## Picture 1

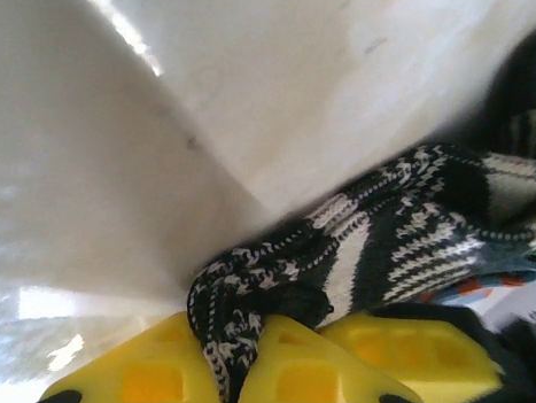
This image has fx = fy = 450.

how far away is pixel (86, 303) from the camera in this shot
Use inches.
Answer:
2.8
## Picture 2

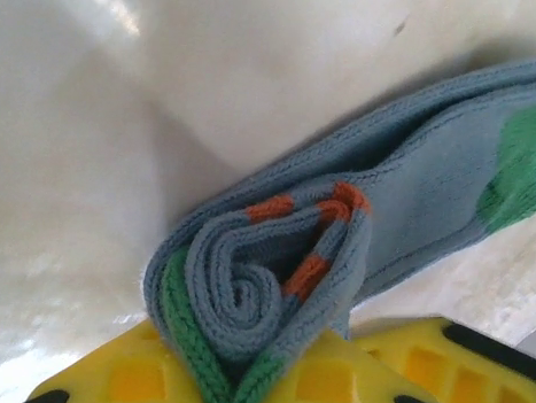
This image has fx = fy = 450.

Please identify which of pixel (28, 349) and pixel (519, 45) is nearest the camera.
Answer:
pixel (28, 349)
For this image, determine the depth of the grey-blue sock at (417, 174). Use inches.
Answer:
4.3
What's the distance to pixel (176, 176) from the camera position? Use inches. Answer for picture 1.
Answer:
2.4
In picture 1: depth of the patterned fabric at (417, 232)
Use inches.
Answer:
4.0
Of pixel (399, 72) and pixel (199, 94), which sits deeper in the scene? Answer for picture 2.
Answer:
pixel (399, 72)
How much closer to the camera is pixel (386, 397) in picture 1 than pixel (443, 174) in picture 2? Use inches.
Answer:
2.0
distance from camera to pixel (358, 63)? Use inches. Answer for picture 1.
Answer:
2.7
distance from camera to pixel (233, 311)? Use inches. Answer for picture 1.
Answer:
3.3
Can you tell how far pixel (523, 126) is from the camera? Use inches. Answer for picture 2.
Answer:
4.7
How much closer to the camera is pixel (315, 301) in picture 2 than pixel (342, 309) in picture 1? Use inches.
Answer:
1.1
